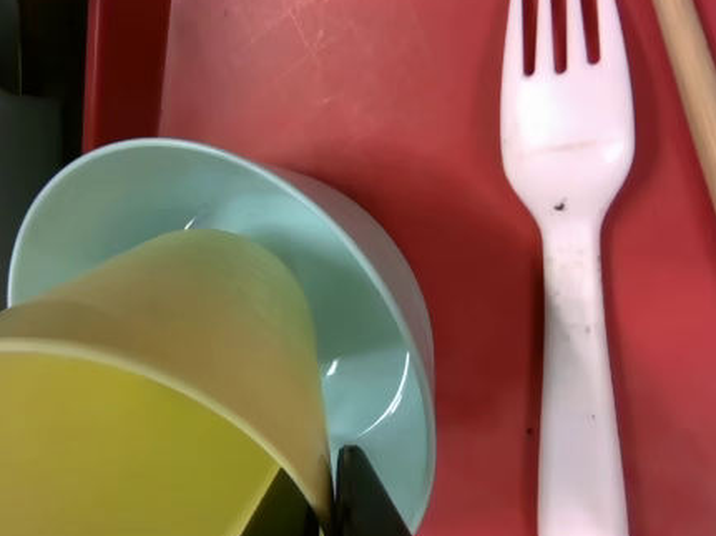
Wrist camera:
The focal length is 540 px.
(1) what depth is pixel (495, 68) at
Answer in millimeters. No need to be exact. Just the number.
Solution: 124
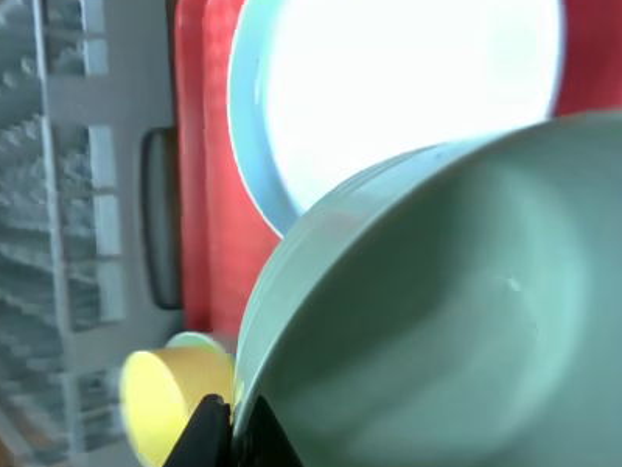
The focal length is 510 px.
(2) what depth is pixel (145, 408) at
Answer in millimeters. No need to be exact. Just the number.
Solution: 295
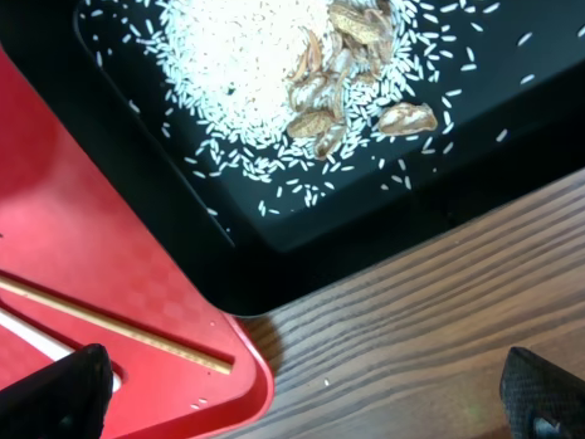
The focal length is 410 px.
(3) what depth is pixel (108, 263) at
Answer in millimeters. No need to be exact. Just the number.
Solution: 263
